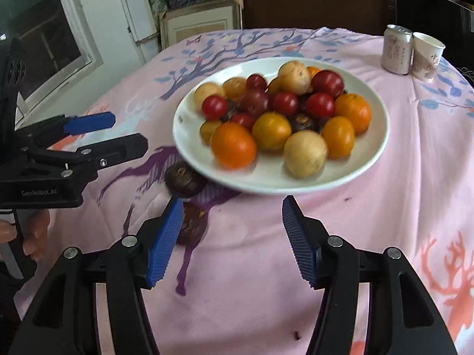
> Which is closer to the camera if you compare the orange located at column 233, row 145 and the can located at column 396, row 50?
orange
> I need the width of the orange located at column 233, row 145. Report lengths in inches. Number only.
1.5
